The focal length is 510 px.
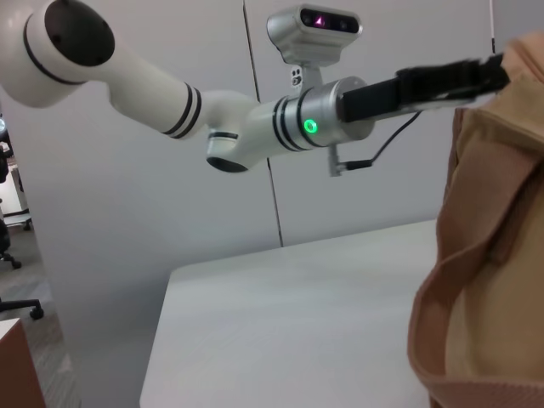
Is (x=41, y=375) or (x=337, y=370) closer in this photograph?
(x=337, y=370)

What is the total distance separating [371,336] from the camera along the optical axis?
527mm

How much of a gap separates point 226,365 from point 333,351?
4.20 inches

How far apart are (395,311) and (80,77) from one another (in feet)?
1.313

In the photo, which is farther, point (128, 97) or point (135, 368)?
point (135, 368)

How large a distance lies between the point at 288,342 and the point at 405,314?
0.132 meters

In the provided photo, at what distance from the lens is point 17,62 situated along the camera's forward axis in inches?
17.47

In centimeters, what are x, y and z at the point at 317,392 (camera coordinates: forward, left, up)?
(44.6, -3.4, -16.1)

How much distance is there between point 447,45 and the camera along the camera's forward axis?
2.827 ft

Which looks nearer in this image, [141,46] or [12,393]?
[141,46]

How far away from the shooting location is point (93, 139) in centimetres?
81.7

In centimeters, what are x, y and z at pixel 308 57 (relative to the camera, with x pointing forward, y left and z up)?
(48.8, -2.9, 14.0)

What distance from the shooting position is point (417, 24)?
2.783ft

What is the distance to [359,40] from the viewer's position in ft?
2.758

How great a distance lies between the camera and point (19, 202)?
479.3 centimetres

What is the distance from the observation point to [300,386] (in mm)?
459

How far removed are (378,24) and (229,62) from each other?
0.249 metres
